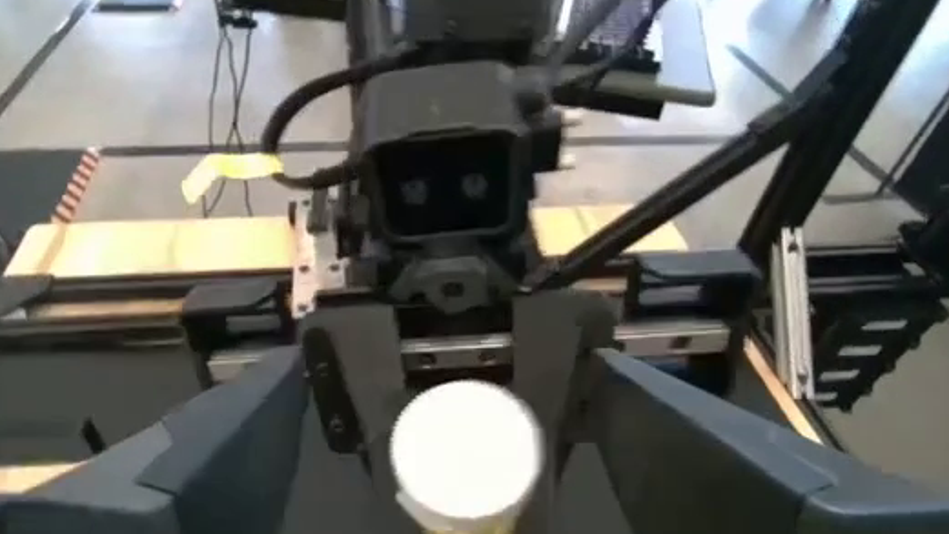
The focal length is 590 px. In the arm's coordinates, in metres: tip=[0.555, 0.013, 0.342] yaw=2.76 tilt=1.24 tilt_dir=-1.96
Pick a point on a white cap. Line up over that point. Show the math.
White cap: pixel (465, 440)
Where the gripper would land: (444, 394)
Offset right in the picture ≈ 0.003 m
Offset up in the picture ≈ -0.008 m
Picture right, in the arm's axes = (cos(yaw), sin(yaw)) = (cos(2.76), sin(2.76)) = (-0.928, 0.372)
Picture up, in the arm's axes = (-sin(yaw), cos(yaw)) = (-0.372, -0.928)
Move = offset right × picture right + offset up × picture up = 0.003 × (-0.928, 0.372) + (-0.008) × (-0.372, -0.928) = (0.000, 0.009) m
Target = tip + move = (0.555, 0.013) + (0.000, 0.009) = (0.555, 0.022) m
Distance to move = √(0.000² + 0.009²) = 0.009 m
Lined up to begin with (within 0.02 m)? 0.009 < 0.02, so yes
